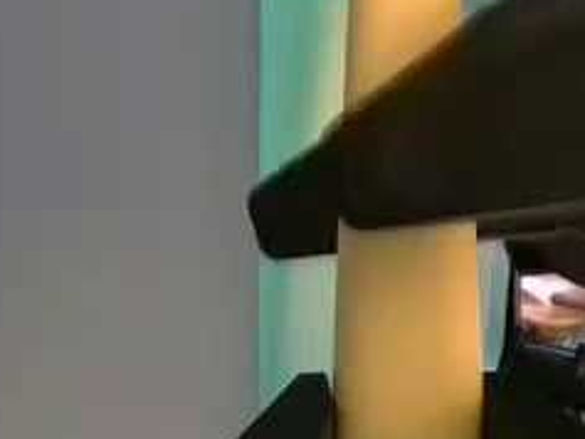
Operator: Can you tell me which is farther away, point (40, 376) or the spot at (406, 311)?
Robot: point (40, 376)
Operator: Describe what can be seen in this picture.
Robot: A smooth, yellowish-tan upright bar fills the middle of a blurry close-up, with dark gripper parts crossing in front of it and showing at the bottom. A plain grey area takes up the left side, with a greenish strip between it and the bar. At the right edge, a small, unclear patch of the background shows through.
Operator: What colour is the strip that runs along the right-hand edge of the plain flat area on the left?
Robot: Teal green
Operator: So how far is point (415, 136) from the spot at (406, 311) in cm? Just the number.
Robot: 2.1
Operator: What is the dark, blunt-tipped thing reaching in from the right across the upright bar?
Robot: A gripper finger
